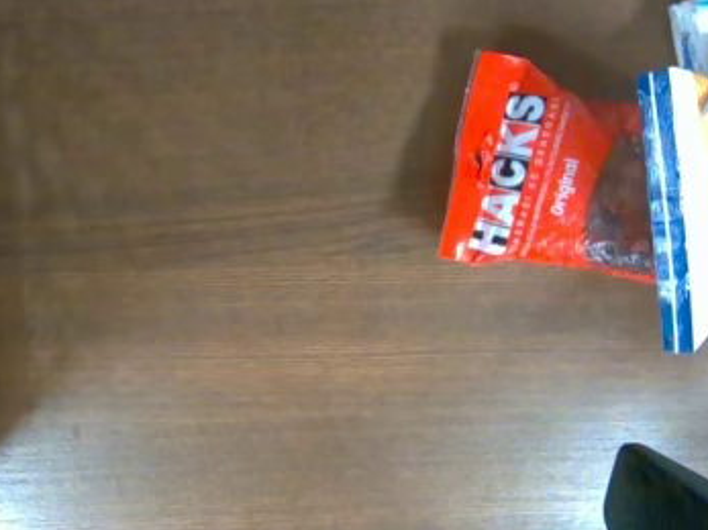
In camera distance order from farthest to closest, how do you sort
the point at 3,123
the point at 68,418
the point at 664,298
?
the point at 68,418 > the point at 3,123 > the point at 664,298

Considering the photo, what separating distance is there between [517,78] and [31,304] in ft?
1.023

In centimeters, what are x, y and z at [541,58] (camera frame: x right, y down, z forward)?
(10.6, -11.9, 38.9)

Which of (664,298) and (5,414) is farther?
(5,414)

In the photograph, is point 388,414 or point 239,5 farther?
point 388,414

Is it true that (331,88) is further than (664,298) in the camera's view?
Yes

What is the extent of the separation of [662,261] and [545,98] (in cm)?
10.2

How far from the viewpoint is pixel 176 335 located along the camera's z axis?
1.302ft

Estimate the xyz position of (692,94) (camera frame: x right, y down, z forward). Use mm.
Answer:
(149, -76, 307)

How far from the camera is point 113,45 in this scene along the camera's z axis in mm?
373

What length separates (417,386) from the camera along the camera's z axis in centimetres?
40.9

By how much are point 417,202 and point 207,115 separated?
13.4 cm

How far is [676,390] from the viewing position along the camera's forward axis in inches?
16.46

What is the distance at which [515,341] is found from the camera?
0.409 meters

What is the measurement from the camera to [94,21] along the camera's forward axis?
371 millimetres

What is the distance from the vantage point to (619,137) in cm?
36.2

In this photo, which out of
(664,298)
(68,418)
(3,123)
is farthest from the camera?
(68,418)

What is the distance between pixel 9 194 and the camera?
14.96 inches

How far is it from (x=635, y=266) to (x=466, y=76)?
14.1 cm

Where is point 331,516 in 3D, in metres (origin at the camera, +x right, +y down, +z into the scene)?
(-0.015, 0.157, 0.418)

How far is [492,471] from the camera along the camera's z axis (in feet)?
1.374

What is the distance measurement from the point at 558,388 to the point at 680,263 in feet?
0.388

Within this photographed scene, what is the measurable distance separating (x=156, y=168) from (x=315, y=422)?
0.598ft
